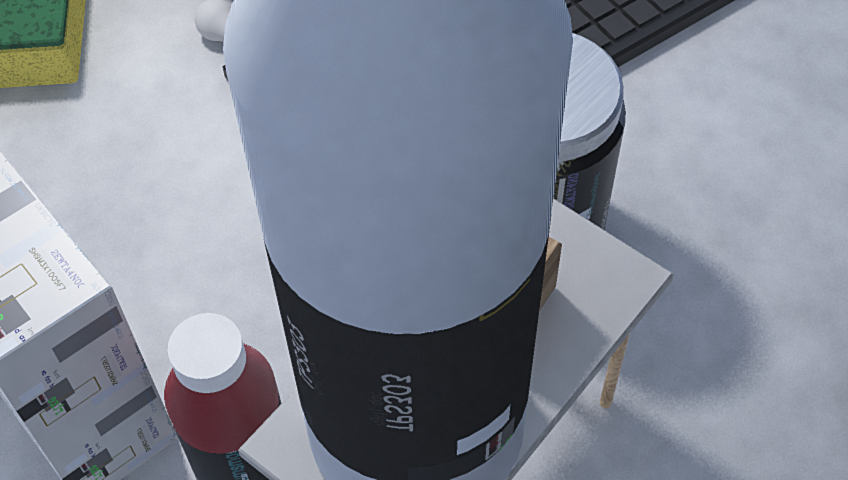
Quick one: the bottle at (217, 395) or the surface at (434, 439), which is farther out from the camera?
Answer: bottle at (217, 395)
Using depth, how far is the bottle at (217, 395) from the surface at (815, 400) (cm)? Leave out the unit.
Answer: 30.8
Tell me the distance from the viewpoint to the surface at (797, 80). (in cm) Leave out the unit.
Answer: 75.4
